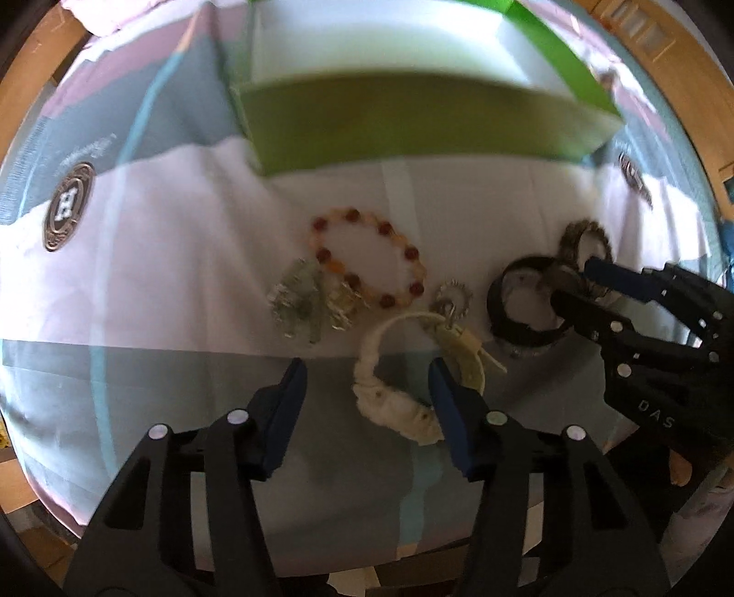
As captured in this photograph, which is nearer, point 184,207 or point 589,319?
point 589,319

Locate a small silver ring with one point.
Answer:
[453, 294]

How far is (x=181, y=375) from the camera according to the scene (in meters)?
0.12

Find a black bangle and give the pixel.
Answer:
(518,302)

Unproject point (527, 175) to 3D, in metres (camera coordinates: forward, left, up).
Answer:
(0.174, -0.120, 0.087)

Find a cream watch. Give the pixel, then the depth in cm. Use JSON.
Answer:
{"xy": [404, 404], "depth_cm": 10.6}

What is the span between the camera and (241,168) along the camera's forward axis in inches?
5.74

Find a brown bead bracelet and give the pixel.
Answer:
(586, 239)

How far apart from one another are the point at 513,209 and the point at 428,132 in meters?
0.08

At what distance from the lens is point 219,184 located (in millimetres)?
143

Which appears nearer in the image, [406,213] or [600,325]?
[600,325]

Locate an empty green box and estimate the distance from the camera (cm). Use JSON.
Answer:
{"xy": [413, 123], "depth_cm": 12.7}

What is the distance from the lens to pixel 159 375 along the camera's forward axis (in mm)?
123

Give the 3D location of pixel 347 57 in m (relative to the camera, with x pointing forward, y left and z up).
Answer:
(0.171, 0.015, 0.192)

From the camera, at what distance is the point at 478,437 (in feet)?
0.23

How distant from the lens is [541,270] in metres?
0.16

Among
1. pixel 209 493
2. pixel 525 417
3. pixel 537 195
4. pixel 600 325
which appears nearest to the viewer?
pixel 209 493

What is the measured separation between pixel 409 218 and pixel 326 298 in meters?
0.06

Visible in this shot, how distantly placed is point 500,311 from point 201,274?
0.16 m

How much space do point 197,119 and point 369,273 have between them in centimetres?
16.7

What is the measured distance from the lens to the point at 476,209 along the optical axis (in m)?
0.16

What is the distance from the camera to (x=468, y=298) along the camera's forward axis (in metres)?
0.15
